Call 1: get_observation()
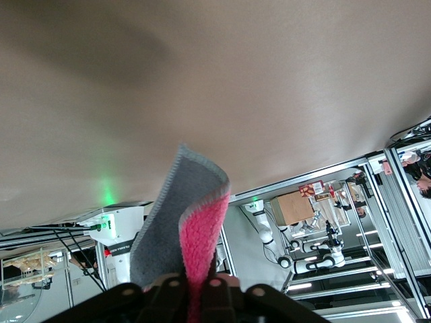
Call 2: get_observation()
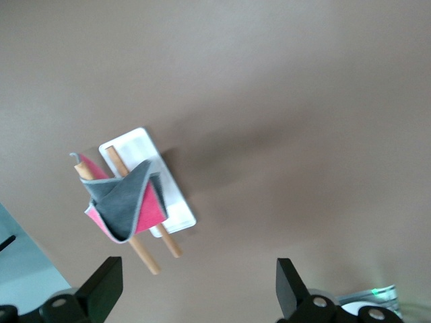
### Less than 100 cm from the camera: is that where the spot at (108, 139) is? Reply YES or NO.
YES

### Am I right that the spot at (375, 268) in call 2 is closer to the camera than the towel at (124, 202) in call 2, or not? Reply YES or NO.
NO

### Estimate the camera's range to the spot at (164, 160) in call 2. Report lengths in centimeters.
About 52.5 cm

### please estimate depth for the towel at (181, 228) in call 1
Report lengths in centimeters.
About 13.5 cm

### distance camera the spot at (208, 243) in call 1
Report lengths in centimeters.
About 13.4 cm

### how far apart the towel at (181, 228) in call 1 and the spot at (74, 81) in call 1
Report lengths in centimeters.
About 15.9 cm

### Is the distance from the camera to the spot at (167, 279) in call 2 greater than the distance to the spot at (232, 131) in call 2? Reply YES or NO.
YES

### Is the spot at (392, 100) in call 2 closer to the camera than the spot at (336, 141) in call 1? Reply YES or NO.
YES

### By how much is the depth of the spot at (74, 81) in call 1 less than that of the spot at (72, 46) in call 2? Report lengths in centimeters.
24.0 cm

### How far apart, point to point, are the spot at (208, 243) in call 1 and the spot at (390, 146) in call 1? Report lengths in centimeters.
About 132.9 cm

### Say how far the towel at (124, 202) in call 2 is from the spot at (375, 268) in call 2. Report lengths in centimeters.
About 57.6 cm

